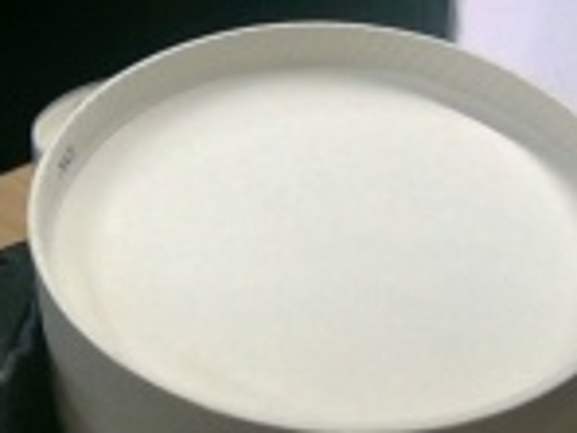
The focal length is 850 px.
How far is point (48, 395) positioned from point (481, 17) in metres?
1.953

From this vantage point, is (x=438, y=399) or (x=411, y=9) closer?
(x=438, y=399)

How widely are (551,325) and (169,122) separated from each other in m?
0.042

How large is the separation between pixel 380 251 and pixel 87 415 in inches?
1.15

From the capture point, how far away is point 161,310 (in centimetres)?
7.1

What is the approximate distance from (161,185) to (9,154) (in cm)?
141.3

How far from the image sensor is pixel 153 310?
7.1cm

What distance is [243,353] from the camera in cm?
6.9

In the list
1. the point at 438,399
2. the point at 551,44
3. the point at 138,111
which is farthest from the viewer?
the point at 551,44

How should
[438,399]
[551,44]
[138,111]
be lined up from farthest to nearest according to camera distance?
[551,44] > [138,111] > [438,399]

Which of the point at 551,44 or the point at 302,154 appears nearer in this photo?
the point at 302,154

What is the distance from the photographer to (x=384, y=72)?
9.3 centimetres

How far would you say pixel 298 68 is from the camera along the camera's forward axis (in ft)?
0.308

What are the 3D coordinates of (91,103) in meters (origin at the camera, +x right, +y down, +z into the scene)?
(-0.019, -0.011, 0.083)

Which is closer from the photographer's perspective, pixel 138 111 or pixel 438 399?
pixel 438 399

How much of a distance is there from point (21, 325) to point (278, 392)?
2.6 centimetres

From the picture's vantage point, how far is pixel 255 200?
8.0 centimetres

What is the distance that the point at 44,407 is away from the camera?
0.077m

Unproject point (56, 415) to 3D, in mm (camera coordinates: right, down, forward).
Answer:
(-22, 19, 78)

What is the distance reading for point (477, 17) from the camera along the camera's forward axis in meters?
1.927

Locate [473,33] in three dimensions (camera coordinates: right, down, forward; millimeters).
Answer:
(414, -411, 1949)

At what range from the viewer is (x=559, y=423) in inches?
2.66
